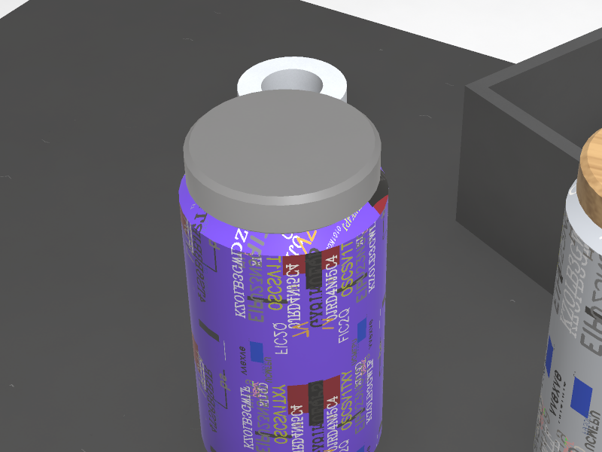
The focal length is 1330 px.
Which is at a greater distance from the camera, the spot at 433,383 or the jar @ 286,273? The spot at 433,383.
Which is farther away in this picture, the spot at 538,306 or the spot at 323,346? The spot at 538,306.
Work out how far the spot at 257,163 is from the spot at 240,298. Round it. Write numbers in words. Two inches.
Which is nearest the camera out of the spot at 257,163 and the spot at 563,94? The spot at 257,163.
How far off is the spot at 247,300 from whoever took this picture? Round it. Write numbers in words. Seventeen inches.
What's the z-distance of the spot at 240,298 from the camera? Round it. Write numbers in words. Seventeen inches.
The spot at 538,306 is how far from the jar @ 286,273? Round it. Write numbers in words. Seven inches.
